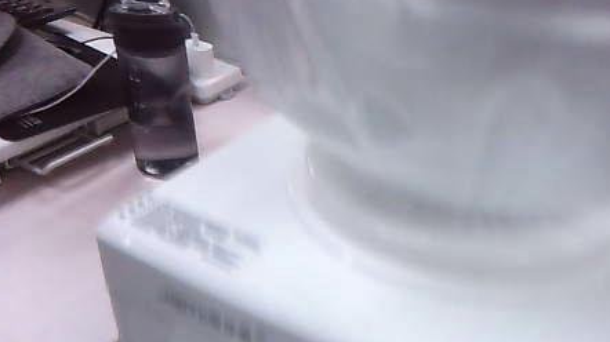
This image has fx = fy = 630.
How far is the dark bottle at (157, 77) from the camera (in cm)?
64.0
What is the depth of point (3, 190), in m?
0.679
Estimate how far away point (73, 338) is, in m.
0.528
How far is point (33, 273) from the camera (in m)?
0.585
